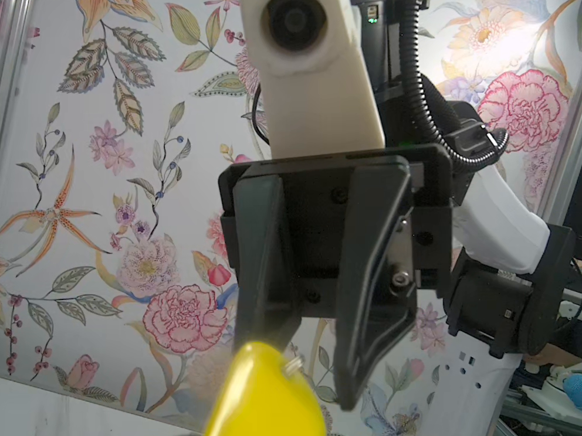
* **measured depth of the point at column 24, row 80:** 67.7 cm.
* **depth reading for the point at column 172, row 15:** 69.9 cm.
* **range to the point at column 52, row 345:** 72.9 cm.
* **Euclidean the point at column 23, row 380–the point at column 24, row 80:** 54.2 cm.
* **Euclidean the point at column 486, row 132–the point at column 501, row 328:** 22.6 cm.
